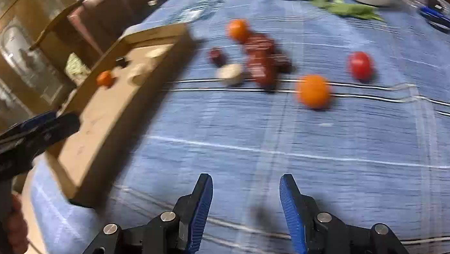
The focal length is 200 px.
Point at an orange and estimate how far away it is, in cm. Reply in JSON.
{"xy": [314, 93], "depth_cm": 16.7}
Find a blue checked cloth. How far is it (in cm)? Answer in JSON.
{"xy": [405, 151], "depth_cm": 13.3}
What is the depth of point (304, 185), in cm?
14.5
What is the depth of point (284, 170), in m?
0.156
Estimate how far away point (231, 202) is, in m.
0.152
